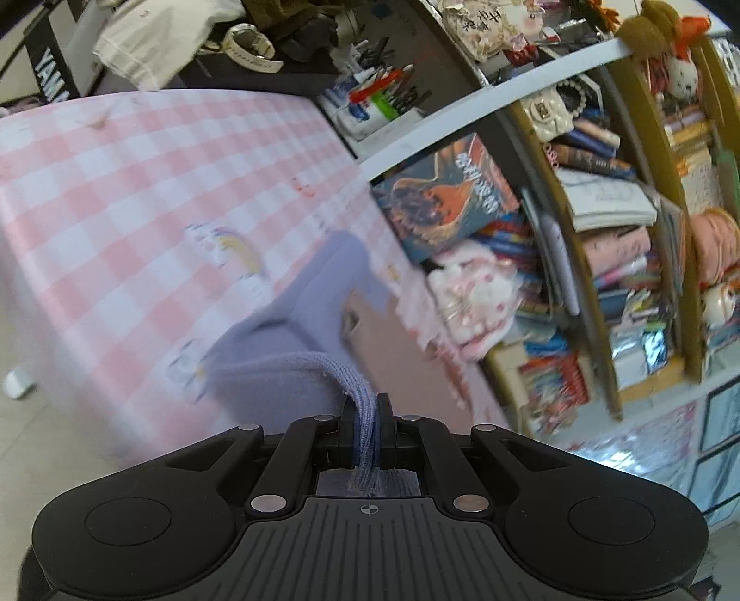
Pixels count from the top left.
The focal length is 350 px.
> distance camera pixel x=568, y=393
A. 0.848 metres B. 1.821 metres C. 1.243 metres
A.
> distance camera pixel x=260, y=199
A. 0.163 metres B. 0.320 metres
B.
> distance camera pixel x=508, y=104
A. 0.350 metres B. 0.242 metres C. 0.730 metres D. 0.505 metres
D.
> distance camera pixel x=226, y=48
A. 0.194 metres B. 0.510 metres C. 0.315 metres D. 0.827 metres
C.
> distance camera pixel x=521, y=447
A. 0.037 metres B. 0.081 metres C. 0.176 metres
B.
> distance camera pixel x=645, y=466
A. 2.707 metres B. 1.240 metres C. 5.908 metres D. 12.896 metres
B.
